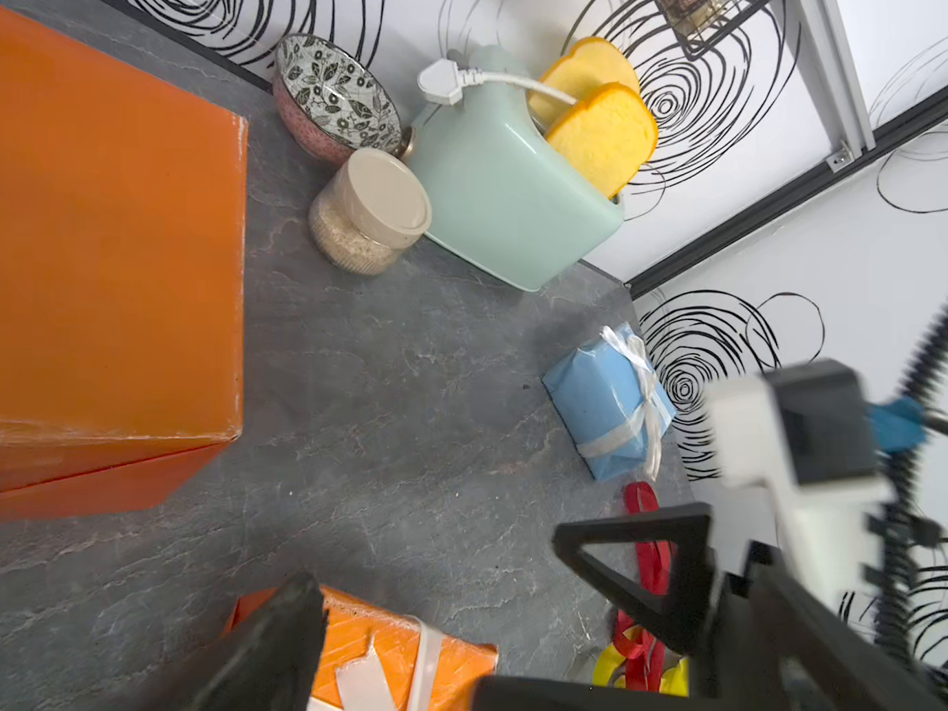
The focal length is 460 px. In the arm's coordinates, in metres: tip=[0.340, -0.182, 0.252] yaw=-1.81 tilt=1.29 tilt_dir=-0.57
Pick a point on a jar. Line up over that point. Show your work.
Jar: at (372, 208)
Going straight down, the gripper lands at: (160, 660)
Offset right in the picture ~ 0.007 m
Offset up in the picture ~ 0.267 m
Picture right, in the arm's axes = (cos(yaw), sin(yaw)) = (cos(-1.81), sin(-1.81)) = (-0.237, -0.972)
Picture up, in the arm's axes = (-sin(yaw), cos(yaw)) = (0.972, -0.237)
Move = offset right * picture right + offset up * picture up = 0.007 * (-0.237, -0.972) + 0.267 * (0.972, -0.237) = (0.258, -0.070) m
Goal = tip + move = (0.340, -0.182) + (0.258, -0.070) = (0.598, -0.252) m
Distance to move = sqrt(0.258**2 + (-0.070)**2) = 0.267 m
Lined up before moving (within 0.02 m)? 0.267 >= 0.02, so no
